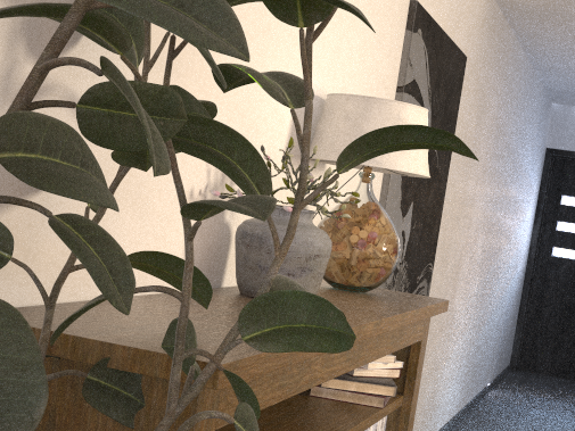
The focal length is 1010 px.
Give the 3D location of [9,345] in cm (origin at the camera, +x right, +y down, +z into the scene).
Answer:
(-18, 8, 66)

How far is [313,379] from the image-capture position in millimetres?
2121

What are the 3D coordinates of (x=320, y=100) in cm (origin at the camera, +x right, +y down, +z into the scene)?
(11, -36, 322)

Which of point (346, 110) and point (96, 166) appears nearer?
point (96, 166)

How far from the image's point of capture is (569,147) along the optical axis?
997 cm

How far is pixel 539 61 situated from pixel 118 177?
6560 mm

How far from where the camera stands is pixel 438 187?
16.6ft

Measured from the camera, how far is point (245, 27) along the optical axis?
259 cm

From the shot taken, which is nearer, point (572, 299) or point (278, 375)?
point (278, 375)

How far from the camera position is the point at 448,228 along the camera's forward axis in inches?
222

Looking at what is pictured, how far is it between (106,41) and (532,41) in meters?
6.18

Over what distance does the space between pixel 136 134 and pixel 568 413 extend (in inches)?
297

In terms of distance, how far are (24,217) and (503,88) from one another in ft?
17.7

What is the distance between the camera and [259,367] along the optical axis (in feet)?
5.44

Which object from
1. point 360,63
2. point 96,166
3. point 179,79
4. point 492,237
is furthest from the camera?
point 492,237

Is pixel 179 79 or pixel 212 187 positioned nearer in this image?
pixel 179 79

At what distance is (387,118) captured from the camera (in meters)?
2.96

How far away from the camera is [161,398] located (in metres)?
1.58

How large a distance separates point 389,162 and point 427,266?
2232mm

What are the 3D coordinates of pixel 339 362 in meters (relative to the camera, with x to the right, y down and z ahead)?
(0.12, 0.34, 2.30)

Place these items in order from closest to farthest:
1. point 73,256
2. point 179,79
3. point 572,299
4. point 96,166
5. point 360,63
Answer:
point 96,166 < point 73,256 < point 179,79 < point 360,63 < point 572,299

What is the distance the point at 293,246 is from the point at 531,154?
6.86 metres

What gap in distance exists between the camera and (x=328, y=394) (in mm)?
3001
